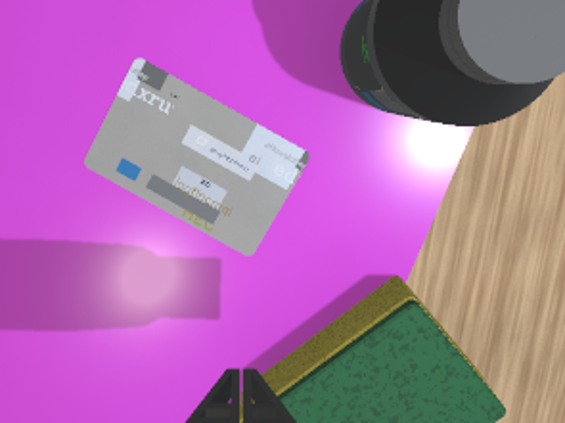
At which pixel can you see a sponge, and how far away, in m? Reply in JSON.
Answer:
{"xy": [384, 393], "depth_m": 0.215}

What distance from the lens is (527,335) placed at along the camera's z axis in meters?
0.247

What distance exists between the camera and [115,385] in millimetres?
250

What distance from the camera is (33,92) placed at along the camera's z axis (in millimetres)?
217

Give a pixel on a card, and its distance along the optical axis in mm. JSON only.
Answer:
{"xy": [196, 157], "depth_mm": 224}

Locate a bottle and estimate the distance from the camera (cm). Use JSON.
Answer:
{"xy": [474, 25], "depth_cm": 11.2}

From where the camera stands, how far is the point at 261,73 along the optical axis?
8.55 inches

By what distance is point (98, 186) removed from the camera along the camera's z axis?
0.227m

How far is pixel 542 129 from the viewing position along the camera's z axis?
0.740 feet

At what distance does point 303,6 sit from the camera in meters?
0.211
